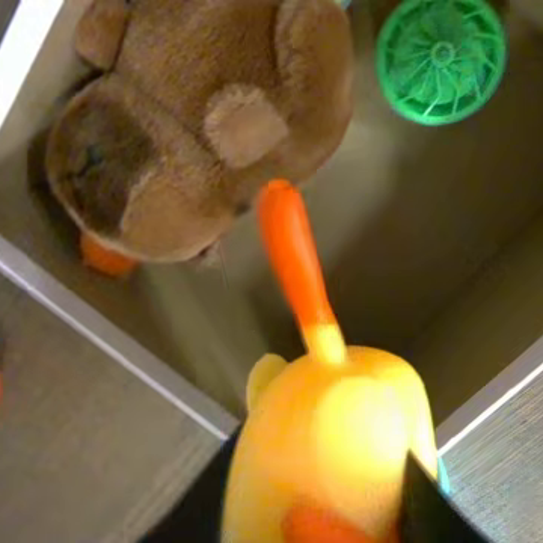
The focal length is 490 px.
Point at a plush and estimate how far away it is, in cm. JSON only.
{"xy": [211, 113], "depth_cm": 14.8}
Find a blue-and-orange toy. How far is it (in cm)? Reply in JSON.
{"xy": [338, 421], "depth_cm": 7.0}
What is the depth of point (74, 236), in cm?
19.7
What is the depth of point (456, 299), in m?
0.250
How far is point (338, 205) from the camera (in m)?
0.246
